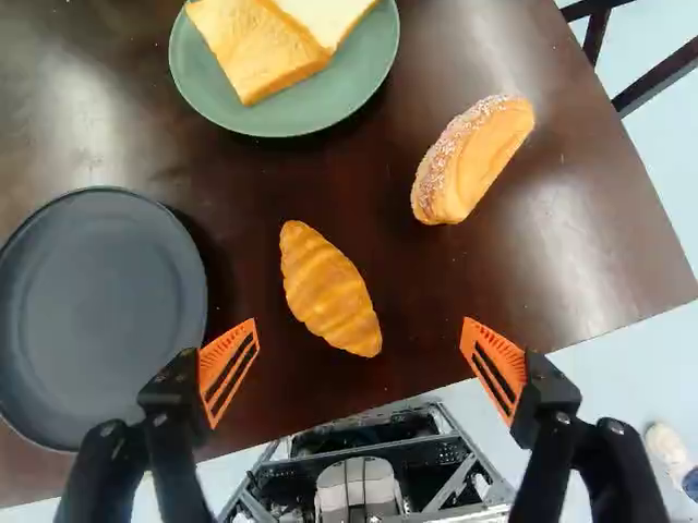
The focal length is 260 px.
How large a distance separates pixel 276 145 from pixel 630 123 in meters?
1.485

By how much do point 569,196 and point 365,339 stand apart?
0.824 ft

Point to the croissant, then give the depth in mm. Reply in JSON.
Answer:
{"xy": [331, 290], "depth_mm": 211}

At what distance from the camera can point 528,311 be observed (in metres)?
0.248

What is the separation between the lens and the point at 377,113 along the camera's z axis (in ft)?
0.922

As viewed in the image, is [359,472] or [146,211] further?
[359,472]

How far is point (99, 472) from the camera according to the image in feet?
0.278

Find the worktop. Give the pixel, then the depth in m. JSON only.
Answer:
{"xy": [420, 279], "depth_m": 0.255}

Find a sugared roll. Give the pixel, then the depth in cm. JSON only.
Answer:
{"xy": [472, 162], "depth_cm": 21.3}

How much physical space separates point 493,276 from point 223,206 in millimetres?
284

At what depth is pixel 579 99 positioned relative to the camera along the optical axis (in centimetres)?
27.5

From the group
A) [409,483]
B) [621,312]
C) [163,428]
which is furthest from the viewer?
[409,483]

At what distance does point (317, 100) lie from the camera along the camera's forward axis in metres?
0.279

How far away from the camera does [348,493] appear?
52.3 centimetres

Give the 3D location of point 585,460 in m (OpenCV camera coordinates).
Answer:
(0.091, 0.077, 0.102)

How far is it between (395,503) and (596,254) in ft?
1.923

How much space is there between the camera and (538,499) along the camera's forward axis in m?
0.077

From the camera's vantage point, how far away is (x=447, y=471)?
573 millimetres

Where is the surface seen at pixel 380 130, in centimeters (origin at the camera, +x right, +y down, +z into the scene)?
(2.2, -15.2, 27.9)

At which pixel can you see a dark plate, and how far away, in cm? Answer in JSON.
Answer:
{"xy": [97, 306], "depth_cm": 25.6}

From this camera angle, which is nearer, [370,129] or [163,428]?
[163,428]
